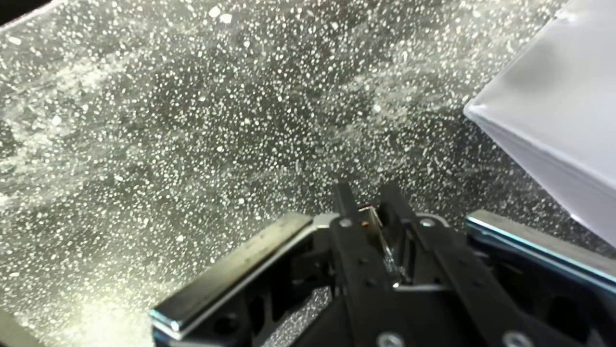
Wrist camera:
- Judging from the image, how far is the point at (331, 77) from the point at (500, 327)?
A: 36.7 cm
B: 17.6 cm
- B
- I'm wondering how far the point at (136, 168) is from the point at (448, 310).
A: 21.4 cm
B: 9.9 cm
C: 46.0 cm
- A
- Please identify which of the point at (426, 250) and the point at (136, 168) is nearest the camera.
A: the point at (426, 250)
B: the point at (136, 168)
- A
